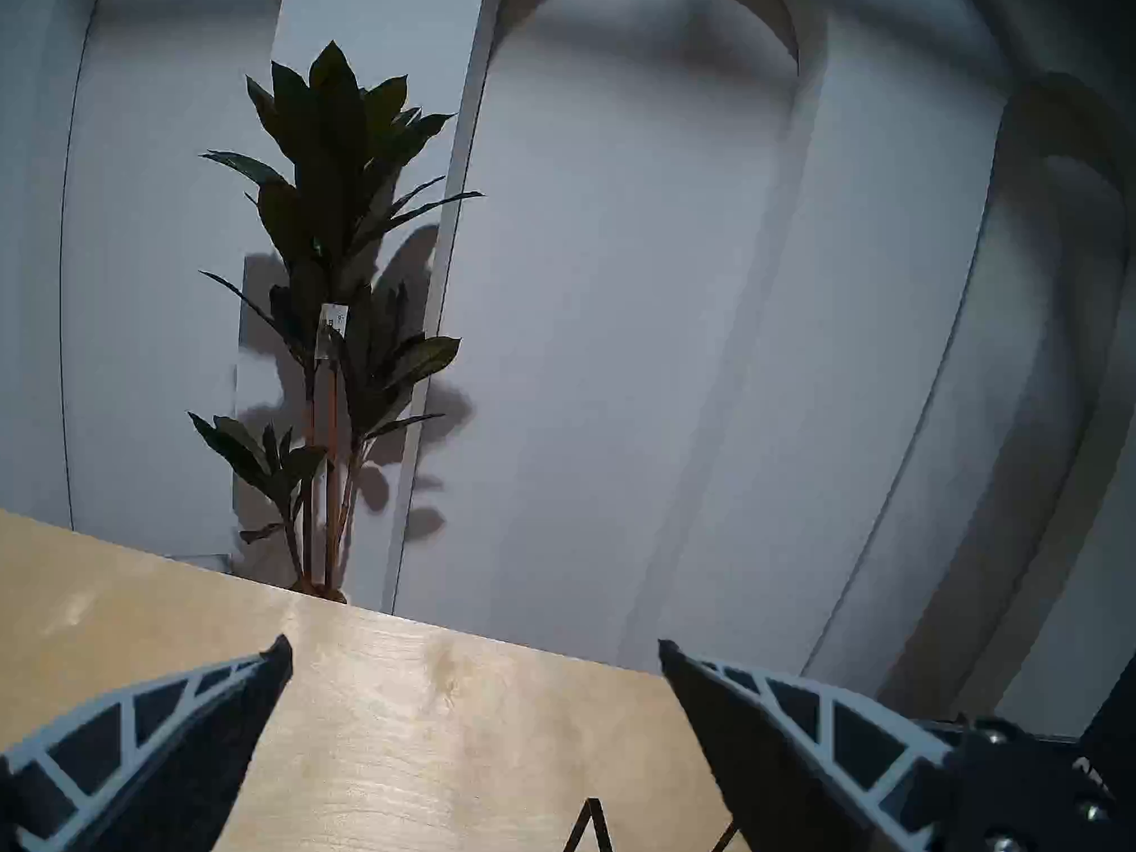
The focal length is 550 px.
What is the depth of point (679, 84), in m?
1.239
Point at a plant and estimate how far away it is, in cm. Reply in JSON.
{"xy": [346, 138], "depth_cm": 95.5}
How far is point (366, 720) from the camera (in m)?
0.511
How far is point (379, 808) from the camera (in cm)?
43.0
